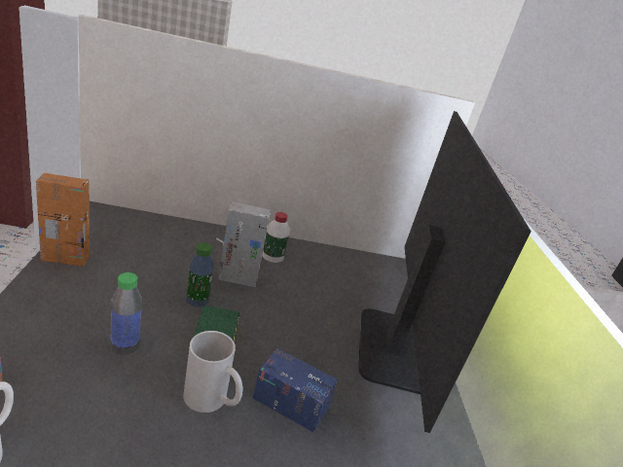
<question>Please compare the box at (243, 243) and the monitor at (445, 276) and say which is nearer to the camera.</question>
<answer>The monitor.</answer>
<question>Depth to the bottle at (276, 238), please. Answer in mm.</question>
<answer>1159 millimeters.</answer>
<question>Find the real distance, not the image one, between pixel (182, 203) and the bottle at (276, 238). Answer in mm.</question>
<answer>288 millimeters.</answer>
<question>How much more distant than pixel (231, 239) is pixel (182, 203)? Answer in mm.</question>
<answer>232 millimeters.</answer>
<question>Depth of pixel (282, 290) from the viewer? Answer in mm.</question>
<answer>1099 millimeters.</answer>
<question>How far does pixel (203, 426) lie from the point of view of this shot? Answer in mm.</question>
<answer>748 millimeters.</answer>
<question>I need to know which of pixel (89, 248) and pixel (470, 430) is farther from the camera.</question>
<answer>Pixel (89, 248).</answer>
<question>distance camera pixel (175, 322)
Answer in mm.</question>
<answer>933 millimeters.</answer>
